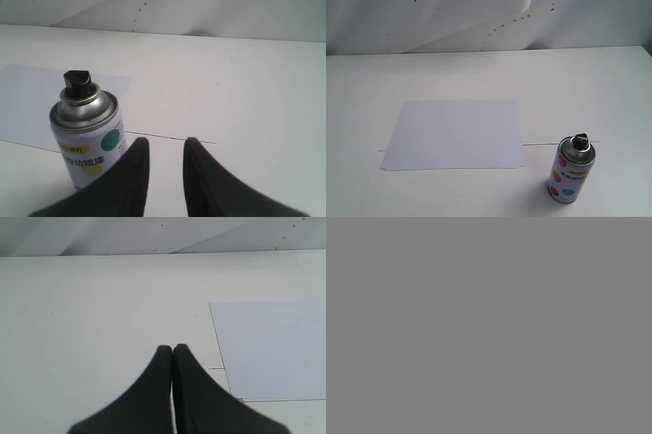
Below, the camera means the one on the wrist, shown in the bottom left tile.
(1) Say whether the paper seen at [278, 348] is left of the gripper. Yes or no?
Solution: no
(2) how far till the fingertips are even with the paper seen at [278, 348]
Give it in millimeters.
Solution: 242 millimeters
